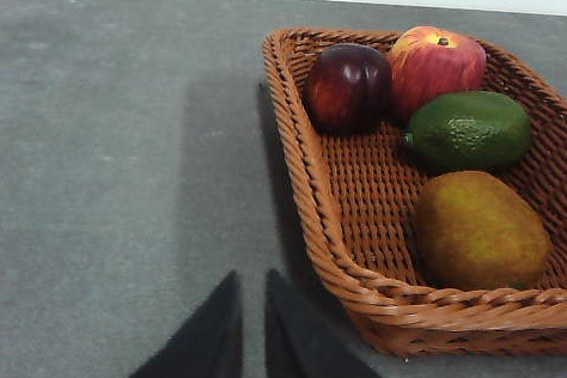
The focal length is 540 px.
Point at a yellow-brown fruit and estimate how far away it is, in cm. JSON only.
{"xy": [480, 231], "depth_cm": 25.2}
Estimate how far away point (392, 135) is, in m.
0.403
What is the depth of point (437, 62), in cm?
37.3
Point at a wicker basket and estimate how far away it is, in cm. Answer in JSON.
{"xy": [341, 263], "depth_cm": 20.7}
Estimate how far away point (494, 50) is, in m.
0.429
